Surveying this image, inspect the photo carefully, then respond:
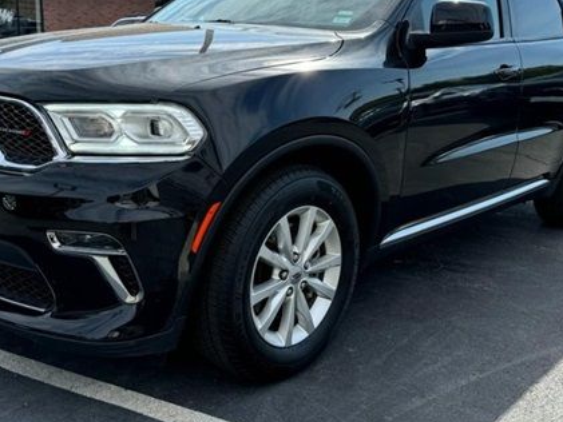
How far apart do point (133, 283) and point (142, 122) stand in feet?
1.76

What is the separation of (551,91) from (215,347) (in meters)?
2.92

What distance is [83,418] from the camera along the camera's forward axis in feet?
8.56

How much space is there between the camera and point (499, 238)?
16.6ft

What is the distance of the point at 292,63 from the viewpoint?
2715 millimetres

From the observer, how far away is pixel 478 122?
3693 mm

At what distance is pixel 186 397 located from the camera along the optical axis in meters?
2.79

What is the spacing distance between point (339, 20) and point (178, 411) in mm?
1865

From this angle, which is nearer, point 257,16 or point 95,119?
point 95,119

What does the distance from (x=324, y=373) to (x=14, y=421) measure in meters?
1.24

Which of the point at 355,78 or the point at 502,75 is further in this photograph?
the point at 502,75

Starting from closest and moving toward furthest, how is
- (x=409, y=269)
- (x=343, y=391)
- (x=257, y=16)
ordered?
1. (x=343, y=391)
2. (x=257, y=16)
3. (x=409, y=269)

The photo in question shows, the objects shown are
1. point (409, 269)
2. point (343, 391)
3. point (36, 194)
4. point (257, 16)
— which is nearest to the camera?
point (36, 194)

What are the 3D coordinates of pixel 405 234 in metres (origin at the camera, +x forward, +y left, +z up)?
(3.45, -0.60, -0.11)

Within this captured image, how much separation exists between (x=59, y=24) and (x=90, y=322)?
90.7ft

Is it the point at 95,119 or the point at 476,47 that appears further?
the point at 476,47

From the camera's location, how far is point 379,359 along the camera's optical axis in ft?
10.4

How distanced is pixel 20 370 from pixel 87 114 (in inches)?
48.2

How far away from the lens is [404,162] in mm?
3235

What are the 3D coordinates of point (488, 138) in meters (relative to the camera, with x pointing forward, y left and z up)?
(3.84, -1.11, 0.39)

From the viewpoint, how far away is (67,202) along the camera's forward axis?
2258 millimetres

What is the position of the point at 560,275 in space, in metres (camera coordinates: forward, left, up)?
(4.36, -1.67, -0.38)

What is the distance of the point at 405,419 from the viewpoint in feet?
8.89
